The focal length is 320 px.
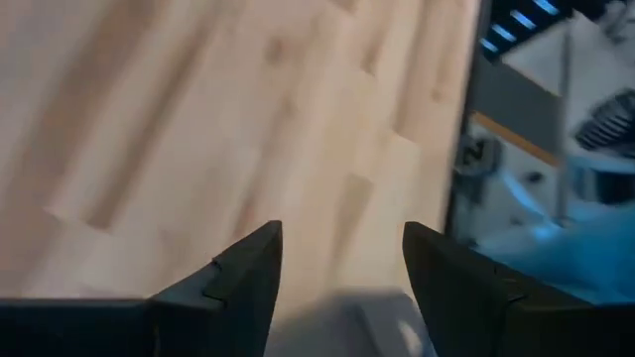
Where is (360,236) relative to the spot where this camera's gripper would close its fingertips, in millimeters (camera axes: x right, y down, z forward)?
(33, 40, 233)

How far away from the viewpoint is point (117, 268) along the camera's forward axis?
0.814 ft

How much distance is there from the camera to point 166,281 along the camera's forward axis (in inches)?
10.24

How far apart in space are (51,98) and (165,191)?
4.44 inches

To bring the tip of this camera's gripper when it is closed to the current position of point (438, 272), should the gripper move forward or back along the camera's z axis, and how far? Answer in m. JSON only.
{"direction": "back", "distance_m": 0.027}

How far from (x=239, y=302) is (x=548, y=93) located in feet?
8.217

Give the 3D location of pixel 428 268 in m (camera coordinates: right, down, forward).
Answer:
(0.029, 0.024, 0.087)

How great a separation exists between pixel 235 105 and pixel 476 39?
39.3 cm

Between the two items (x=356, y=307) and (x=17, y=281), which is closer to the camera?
(x=17, y=281)

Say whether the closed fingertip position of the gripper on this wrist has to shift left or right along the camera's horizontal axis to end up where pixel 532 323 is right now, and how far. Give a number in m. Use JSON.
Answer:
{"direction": "right", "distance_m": 0.025}

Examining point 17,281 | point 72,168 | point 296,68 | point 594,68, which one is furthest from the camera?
point 594,68

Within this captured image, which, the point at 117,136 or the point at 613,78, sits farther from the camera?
the point at 613,78

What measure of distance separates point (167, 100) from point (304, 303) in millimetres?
226

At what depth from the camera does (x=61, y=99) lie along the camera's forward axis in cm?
25.5

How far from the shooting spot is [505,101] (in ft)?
5.949

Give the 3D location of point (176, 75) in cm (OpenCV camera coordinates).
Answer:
(-13.3, -9.8, 29.7)

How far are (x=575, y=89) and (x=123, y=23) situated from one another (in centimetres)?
270.9

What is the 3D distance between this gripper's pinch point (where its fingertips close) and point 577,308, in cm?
7.0

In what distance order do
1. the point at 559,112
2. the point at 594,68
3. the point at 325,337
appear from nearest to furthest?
the point at 325,337 < the point at 559,112 < the point at 594,68

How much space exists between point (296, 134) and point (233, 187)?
0.086 meters

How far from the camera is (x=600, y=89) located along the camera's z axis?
2.133 m

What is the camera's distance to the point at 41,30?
0.259 m

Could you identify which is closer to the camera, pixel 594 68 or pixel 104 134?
pixel 104 134

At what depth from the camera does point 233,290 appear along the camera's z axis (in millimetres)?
61

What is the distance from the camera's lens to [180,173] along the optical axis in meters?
0.281

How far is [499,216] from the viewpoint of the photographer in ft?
5.053

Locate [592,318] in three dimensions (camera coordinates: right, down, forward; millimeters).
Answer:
(37, 18, 43)
